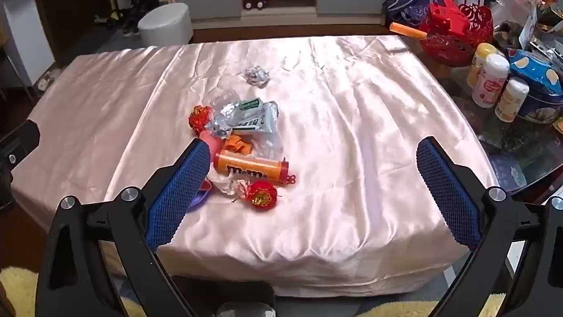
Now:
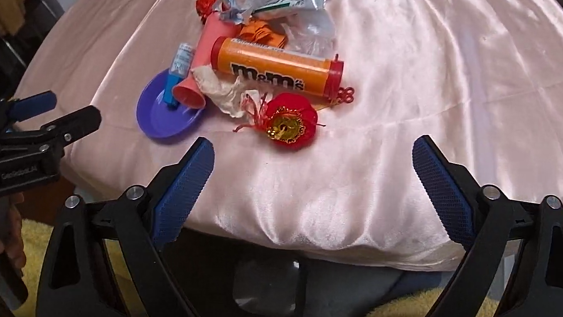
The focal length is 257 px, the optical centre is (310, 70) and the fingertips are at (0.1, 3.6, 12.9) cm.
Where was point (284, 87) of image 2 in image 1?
[257, 177]
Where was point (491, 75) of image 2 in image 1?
[381, 158]
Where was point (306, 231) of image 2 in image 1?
[278, 250]
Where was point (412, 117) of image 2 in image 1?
[329, 188]
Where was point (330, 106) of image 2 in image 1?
[283, 186]
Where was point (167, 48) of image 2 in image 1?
[167, 146]
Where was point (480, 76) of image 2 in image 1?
[373, 161]
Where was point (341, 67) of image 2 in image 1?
[287, 165]
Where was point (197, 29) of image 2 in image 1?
[188, 135]
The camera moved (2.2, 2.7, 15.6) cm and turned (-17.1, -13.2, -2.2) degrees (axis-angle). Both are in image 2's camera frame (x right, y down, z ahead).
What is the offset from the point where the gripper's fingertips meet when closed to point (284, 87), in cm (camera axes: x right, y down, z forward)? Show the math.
Same point in image 1: (257, 177)
Lens distortion: too large to triangulate
Depth: about 18.1 cm
Right of the camera = (x - centre x) * depth / focal length = (284 - 310) * 18.1 / 257 = -1.8 cm
Down from the camera = (y - centre y) * depth / focal length = (87 - 70) * 18.1 / 257 = 1.2 cm
Offset = (right, down, depth) - fingertips = (-1.8, 1.2, 18.1) - (0.1, 3.6, 12.9) = (-1.9, -2.4, 5.2) cm
Is that point where the fingertips would close? no
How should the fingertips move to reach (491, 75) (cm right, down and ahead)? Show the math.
Same point in image 1: (381, 158)
Lens distortion: too large to triangulate
Depth: about 18.5 cm
Right of the camera: about 15.9 cm
Down from the camera: about 0.4 cm
Offset = (right, down, depth) - fingertips = (15.9, 0.4, 18.5) - (0.1, 3.6, 12.9) = (15.8, -3.2, 5.6) cm
Is that point where the fingertips would close? no
